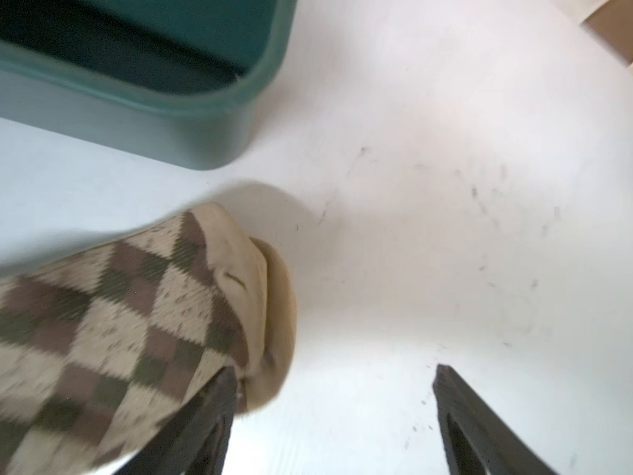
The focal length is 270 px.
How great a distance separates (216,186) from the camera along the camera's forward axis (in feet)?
0.490

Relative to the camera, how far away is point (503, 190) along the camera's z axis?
0.699ft

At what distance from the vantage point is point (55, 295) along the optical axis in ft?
0.402

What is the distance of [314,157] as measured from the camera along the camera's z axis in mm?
167

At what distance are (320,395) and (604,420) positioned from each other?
0.282 m

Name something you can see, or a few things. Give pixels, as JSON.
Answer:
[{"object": "green divided tray", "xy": [111, 123]}]

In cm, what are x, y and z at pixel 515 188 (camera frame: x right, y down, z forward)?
(17.1, -3.9, 21.8)

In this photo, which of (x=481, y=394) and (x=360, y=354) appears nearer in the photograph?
(x=360, y=354)

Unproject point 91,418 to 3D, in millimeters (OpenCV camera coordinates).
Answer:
(-98, 73, 124)

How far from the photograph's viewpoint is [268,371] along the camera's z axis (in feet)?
0.468

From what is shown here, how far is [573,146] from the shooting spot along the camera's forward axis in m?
0.247

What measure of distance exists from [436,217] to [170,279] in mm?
172

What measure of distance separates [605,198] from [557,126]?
9.3 cm

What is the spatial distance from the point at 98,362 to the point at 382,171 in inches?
7.04

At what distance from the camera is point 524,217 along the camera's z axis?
0.219m

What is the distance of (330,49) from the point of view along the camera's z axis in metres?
0.175

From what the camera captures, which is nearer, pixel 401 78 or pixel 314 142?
pixel 314 142
